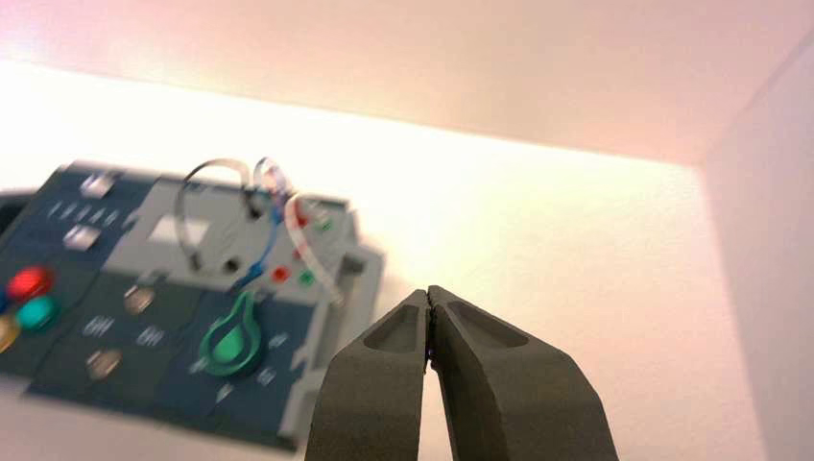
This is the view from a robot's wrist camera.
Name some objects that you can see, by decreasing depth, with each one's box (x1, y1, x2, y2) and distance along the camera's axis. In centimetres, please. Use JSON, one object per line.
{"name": "black cable", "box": [174, 158, 262, 272], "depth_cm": 37.1}
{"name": "blue cable", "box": [230, 168, 287, 291], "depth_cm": 35.8}
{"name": "gray electronic task board", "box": [0, 163, 383, 449], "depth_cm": 34.0}
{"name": "green key", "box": [199, 292, 261, 376], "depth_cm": 30.4}

